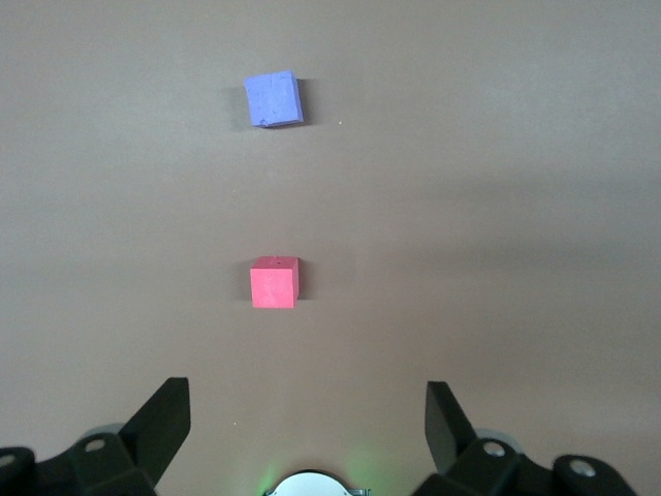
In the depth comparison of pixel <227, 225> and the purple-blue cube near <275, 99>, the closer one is the purple-blue cube near <275, 99>.
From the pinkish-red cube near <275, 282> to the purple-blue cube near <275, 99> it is 9.6 in.
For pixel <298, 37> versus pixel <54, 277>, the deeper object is pixel <54, 277>.
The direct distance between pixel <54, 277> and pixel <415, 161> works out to 23.4 in.
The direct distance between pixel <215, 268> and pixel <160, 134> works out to 8.3 in.
